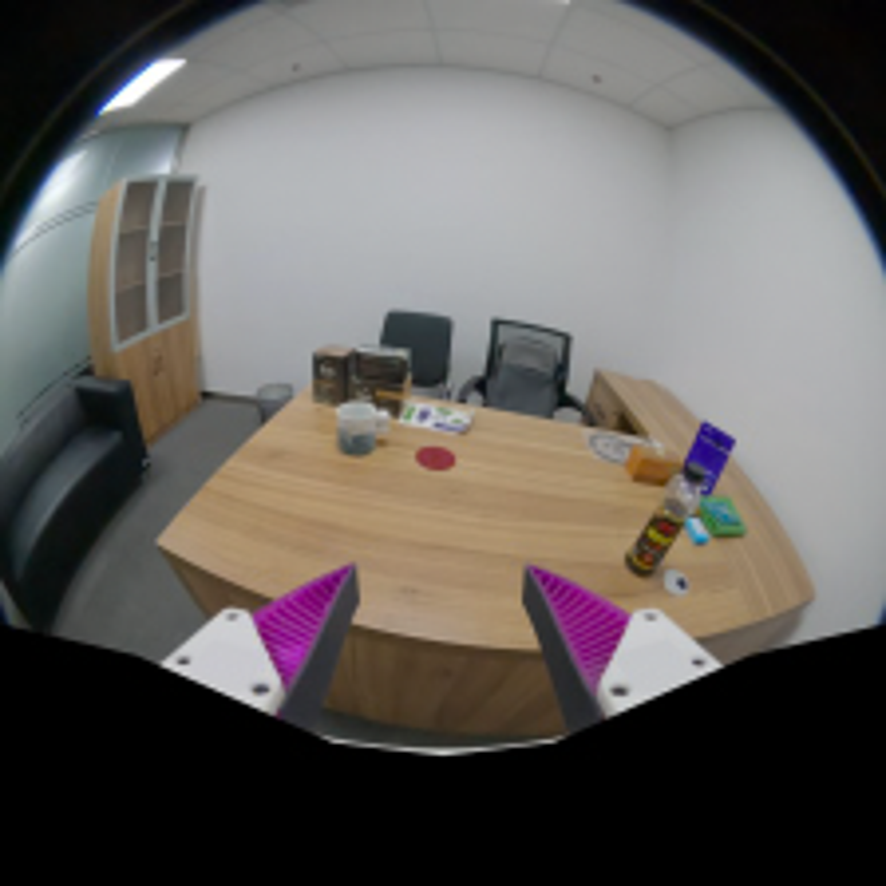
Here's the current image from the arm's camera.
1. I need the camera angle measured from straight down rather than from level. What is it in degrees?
Roughly 59 degrees
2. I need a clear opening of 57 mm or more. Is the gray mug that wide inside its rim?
Yes
